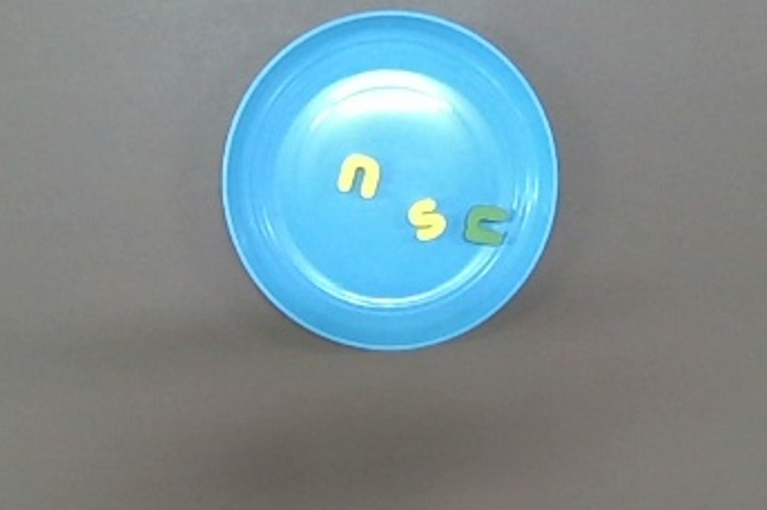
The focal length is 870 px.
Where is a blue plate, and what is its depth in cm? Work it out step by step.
Position in the image: (389, 168)
Edges: (390, 12), (390, 348)
Apparent size = 348 - 12 = 336 px
True size: about 19.6 cm
Depth = focal length * true size / apparent size = 870 * 19.6 / 336 = 50.8 cm
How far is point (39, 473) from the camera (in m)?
0.569
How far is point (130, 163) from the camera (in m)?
0.524
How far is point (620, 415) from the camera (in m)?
0.575
